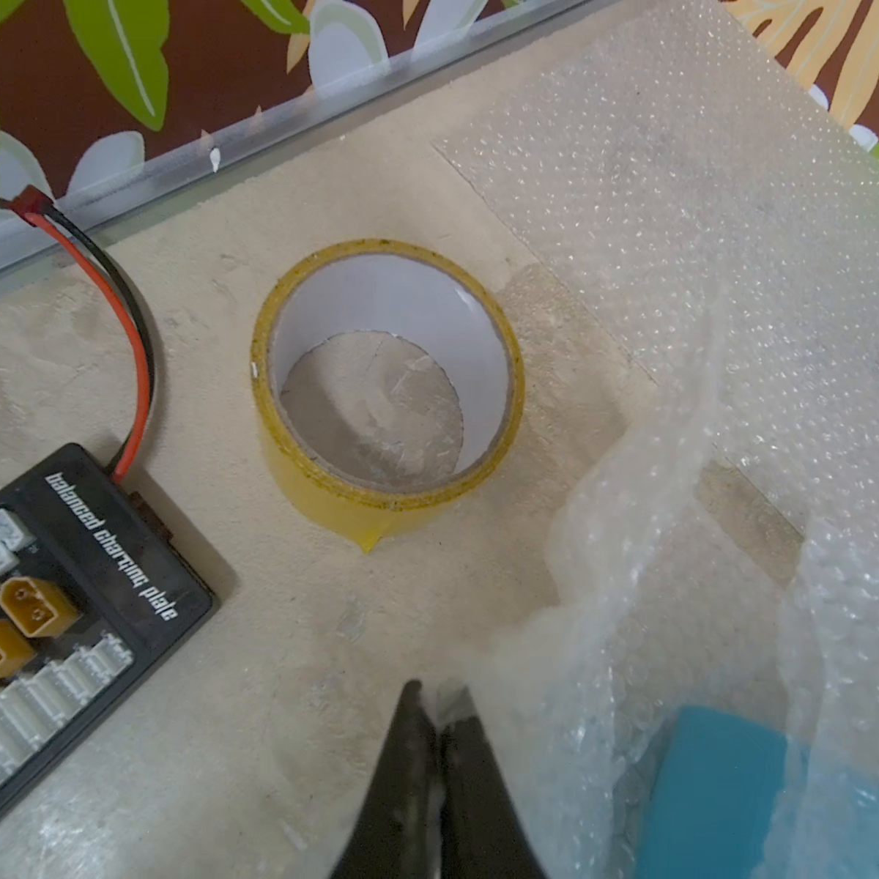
> Is the yellow tape roll @ column 365, row 510 within 4 cm of the gripper's line of approach? Write 1 for yes and 0 for no.
1
> How far would my fingertips travel in a straight line to get to the black charging plate @ column 98, row 549? Give it in cm.
The gap is 11.4 cm.
> Project the fingertip-to-yellow tape roll @ column 365, row 510 vector onto the approach axis: how long is it? Give it in cm.
About 5.8 cm.
